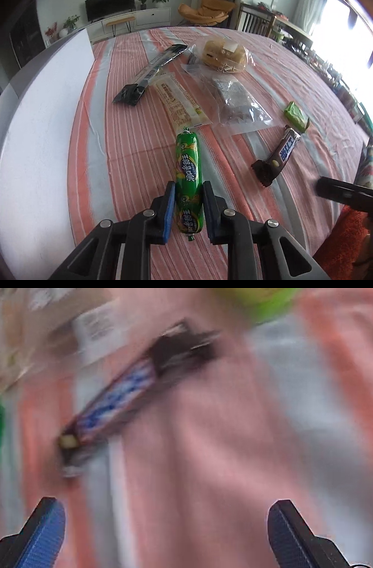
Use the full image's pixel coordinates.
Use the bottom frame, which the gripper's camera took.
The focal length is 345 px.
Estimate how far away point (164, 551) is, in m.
0.15
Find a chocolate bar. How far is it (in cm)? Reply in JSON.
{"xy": [132, 394], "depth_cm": 17.1}
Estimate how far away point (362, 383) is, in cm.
12.6
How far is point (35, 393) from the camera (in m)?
0.23
